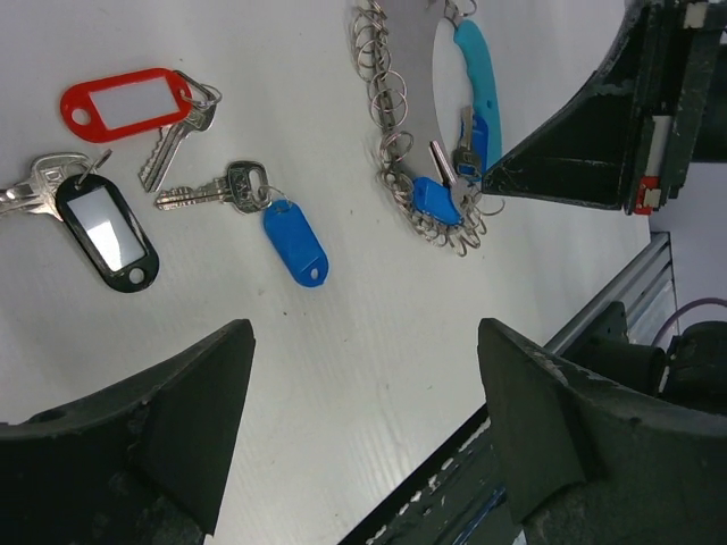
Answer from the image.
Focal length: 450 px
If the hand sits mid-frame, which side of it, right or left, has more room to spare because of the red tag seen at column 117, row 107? right
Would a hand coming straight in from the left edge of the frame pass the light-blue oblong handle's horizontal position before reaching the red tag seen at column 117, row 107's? no
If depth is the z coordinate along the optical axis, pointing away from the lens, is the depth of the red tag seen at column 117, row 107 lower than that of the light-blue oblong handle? yes
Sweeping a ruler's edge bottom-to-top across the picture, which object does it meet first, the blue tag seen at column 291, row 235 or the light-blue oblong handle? the blue tag
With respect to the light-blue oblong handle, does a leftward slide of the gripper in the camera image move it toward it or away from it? away from it
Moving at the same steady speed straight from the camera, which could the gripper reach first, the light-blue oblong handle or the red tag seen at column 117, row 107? the red tag
